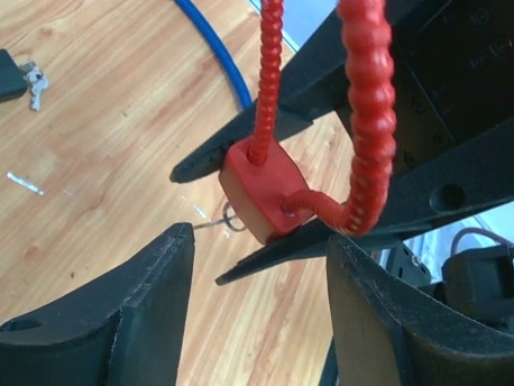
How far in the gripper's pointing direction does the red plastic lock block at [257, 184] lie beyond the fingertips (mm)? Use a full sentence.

Looking down the gripper's axis, the fingertips are behind the red plastic lock block at [257, 184] by 16 millimetres.

